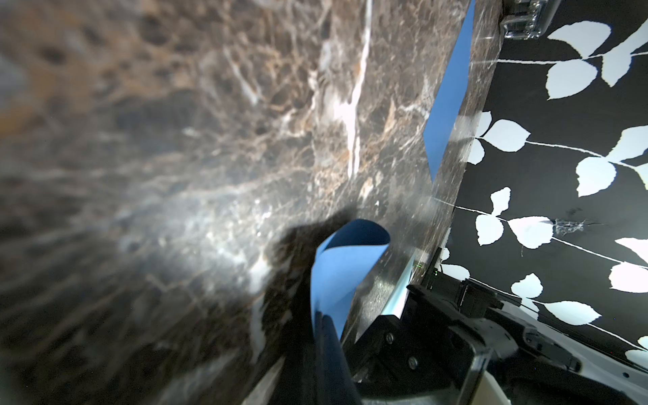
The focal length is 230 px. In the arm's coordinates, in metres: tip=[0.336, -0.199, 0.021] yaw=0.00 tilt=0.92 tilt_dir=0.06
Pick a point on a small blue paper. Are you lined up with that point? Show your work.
Small blue paper: at (334, 274)
Spot straight below the gripper: (307, 316)
Error right in the image ≈ 0.011 m
Error up in the image ≈ 0.017 m
Image right, in the arm's axes = (cos(yaw), sin(yaw)) = (cos(0.00), sin(0.00)) = (1.000, 0.000)
Image up, in the arm's axes = (-sin(yaw), cos(yaw)) = (0.000, 1.000)
Move = error right × image right + error up × image up = 0.011 × (1.000, 0.000) + 0.017 × (0.000, 1.000) = (0.011, 0.017) m
Goal = tip + move = (0.336, -0.199) + (0.011, 0.017) = (0.347, -0.182) m
Distance to move = √(0.011² + 0.017²) = 0.02025 m
Lined up (within 0.02 m)? 0.02025 ≥ 0.02, so no
